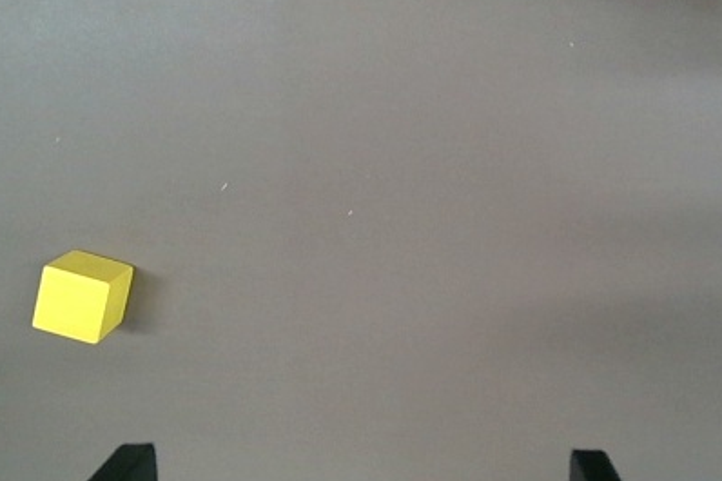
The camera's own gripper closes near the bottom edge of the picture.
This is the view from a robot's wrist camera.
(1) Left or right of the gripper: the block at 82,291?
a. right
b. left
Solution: b
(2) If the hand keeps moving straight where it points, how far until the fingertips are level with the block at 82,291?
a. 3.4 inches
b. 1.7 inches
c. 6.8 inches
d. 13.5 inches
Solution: d
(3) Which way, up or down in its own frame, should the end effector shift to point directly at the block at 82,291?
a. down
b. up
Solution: a
